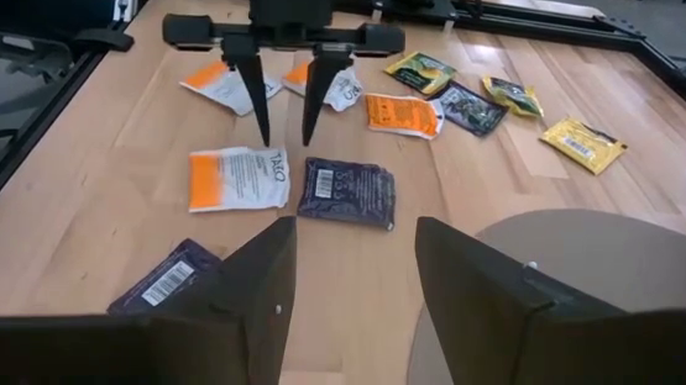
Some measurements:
### What gripper opening do I need for the dark navy square tea sachet at <349, 188>, in centimeters? A rough figure will do. Answer in a sentence.
The dark navy square tea sachet at <349, 188> has a width of 7 cm.

### How far off is the dark navy square tea sachet at <349, 188> from whoever took this picture, in centimeters? A rough figure will do. Answer in a sentence.
From the viewpoint of this photo, the dark navy square tea sachet at <349, 188> is 32 cm away.

